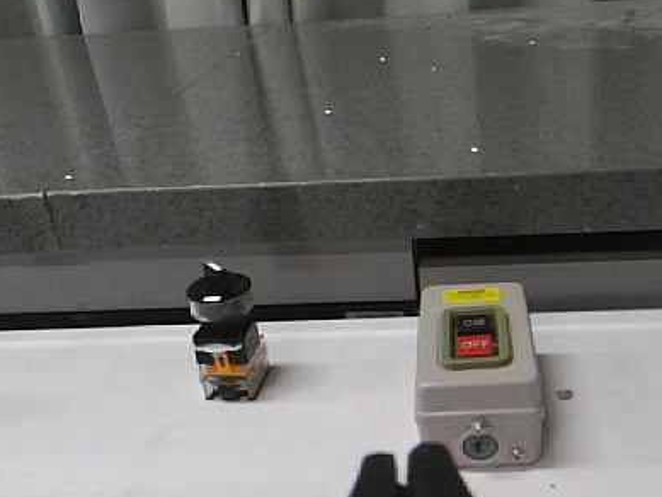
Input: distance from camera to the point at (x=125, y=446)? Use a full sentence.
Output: From the lens, the point at (x=125, y=446) is about 44.2 cm away.
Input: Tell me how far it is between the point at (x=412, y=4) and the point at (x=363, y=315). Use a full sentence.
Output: The direct distance between the point at (x=412, y=4) and the point at (x=363, y=315) works out to 64.9 cm.
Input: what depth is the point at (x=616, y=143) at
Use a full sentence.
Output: In this image, the depth of the point at (x=616, y=143) is roughly 50.9 cm.
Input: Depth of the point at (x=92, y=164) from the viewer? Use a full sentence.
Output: The distance between the lens and the point at (x=92, y=164) is 57.5 cm.
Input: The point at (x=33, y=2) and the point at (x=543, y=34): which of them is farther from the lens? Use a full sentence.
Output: Of the two, the point at (x=33, y=2) and the point at (x=543, y=34), the farther is the point at (x=33, y=2).
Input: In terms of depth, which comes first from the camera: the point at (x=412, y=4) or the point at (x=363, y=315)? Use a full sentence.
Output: Between the point at (x=363, y=315) and the point at (x=412, y=4), the nearer to the camera turns out to be the point at (x=363, y=315).
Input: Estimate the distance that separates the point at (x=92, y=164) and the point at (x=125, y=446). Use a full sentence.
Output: The actual distance between the point at (x=92, y=164) and the point at (x=125, y=446) is close to 21.3 cm.
